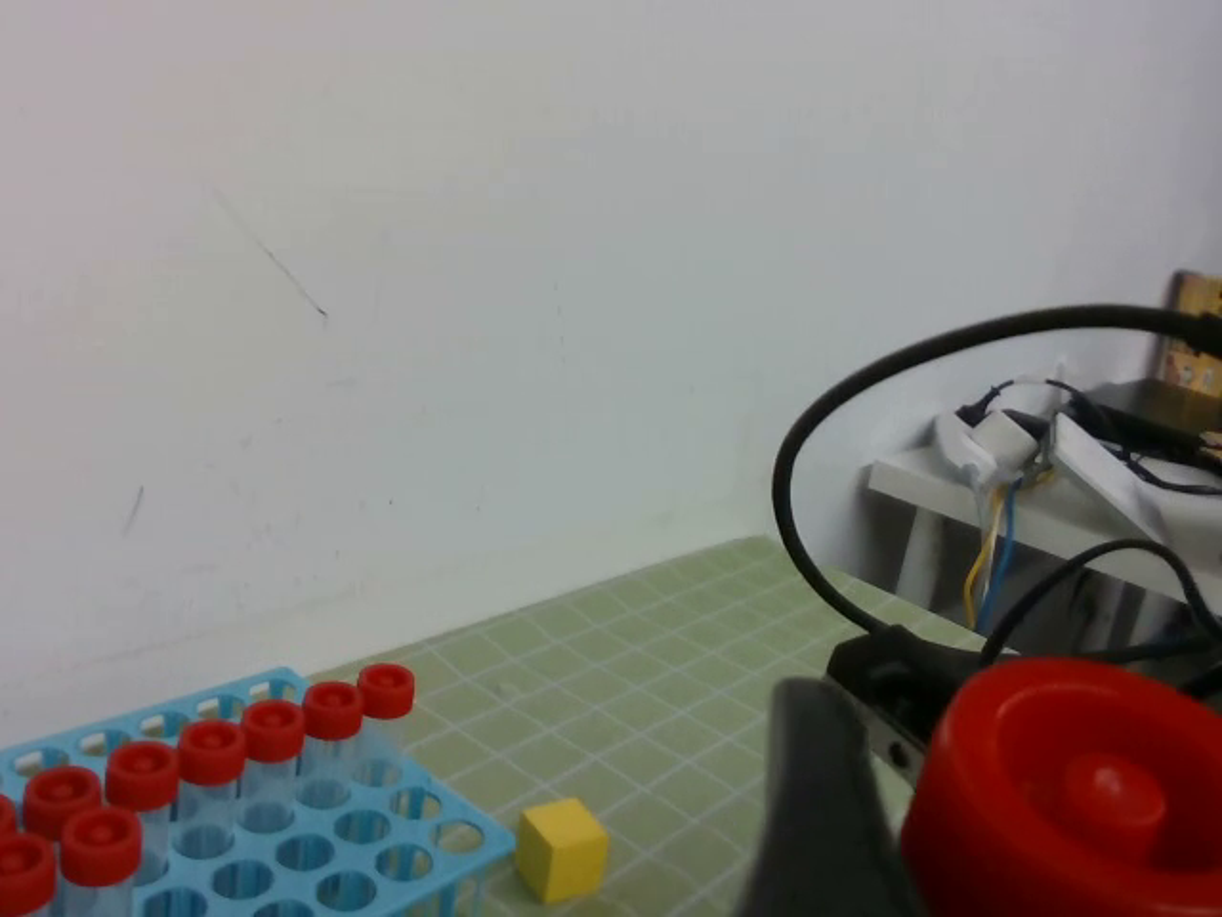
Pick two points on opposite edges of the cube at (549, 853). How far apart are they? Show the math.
Physical span ≈ 4.3 cm
Edges: (515, 862), (608, 839)
Span in pixels = √((608 − 515)² + (862 − 839)²) = 96 px
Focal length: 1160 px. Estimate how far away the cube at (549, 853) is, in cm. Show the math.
Depth = focal length × physical span ÷ span in pixels = 1160 × 4.3 ÷ 96 = 52.0 cm
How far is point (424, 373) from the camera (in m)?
0.670
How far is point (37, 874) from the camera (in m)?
0.376
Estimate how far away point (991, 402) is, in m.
1.232
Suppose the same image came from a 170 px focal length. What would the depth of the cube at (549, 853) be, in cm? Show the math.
Depth = focal length × physical span ÷ span in pixels = 170 × 4.3 ÷ 96 = 7.6 cm
